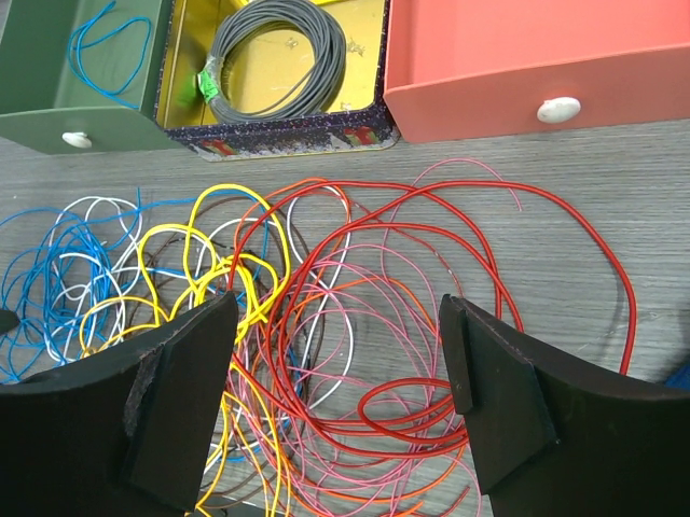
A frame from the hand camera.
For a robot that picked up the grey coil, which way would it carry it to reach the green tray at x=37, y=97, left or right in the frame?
Left.
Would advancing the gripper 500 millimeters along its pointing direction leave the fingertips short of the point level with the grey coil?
No.
